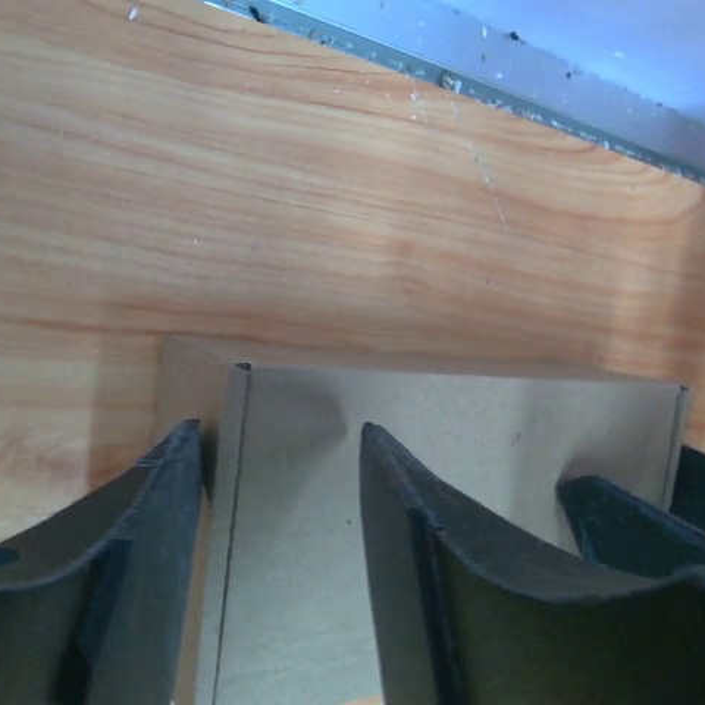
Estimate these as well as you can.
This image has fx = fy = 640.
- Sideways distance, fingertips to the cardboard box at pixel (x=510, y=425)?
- right by 6.6 cm
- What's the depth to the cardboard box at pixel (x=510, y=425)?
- 18.3 cm
